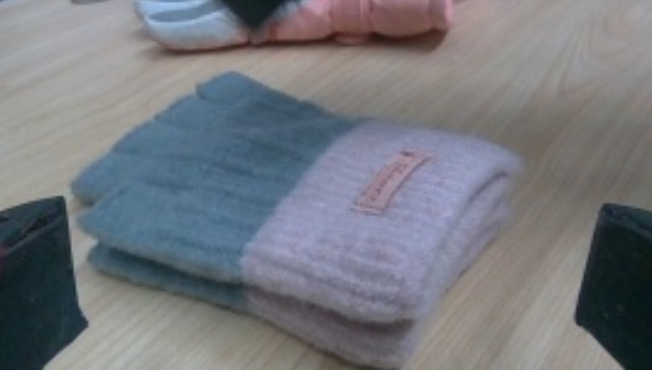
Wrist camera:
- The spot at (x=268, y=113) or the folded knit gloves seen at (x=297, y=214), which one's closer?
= folded knit gloves seen at (x=297, y=214)
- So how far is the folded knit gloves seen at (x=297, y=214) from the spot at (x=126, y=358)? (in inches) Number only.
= 2.7
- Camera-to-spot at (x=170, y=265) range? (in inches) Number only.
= 6.7
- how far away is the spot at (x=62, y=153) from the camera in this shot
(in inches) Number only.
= 9.9
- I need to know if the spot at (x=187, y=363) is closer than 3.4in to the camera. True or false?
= false
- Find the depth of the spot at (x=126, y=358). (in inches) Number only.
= 6.1
